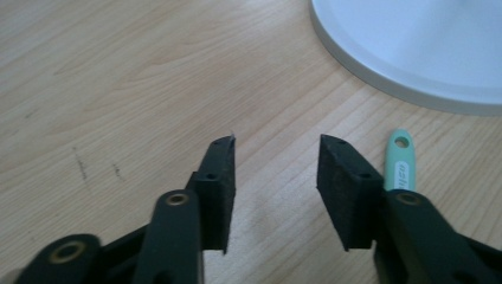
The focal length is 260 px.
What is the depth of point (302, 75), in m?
0.180
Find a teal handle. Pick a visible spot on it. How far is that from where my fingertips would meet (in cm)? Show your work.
Where the fingertips would meet: at (273, 159), depth: about 11.4 cm
Teal handle: at (399, 156), depth: about 14.3 cm
Forward = object depth - fingertip depth = 14.3 - 11.4 = 2.9 cm
Right of the fingertips: about 7.3 cm
Down from the fingertips: about 0.1 cm
Distance = sqrt(forward^2 + right^2 + down^2) = sqrt(2.9^2 + 7.3^2 + 0.1^2) = 7.9 cm
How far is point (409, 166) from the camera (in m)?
0.140
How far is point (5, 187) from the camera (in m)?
0.178
